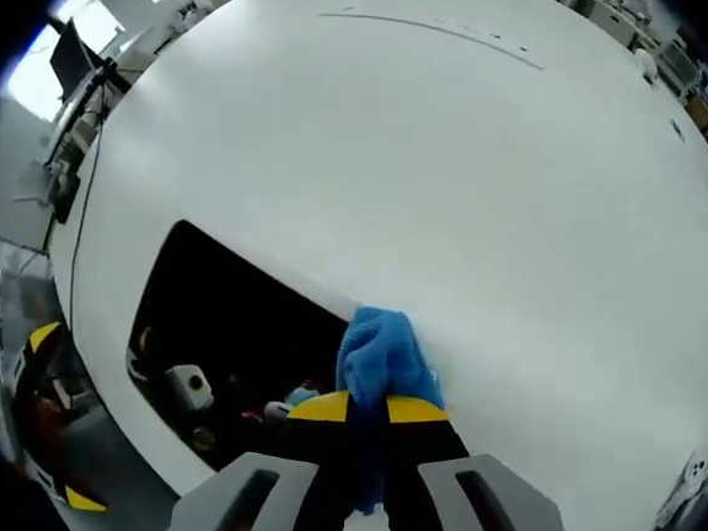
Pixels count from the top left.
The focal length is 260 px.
point (x=138, y=205) minus point (x=559, y=342) depth	0.075 m.
Euclidean distance point (x=572, y=208) to point (x=543, y=226)	0.038 m.
distance from camera to point (x=417, y=369)	0.103 m.
farther from viewpoint point (x=572, y=208) vs point (x=491, y=122)	Point (x=491, y=122).
sensor-to-point (x=318, y=251) distance	0.157 m.
viewer distance to point (x=543, y=226)	0.140 m.
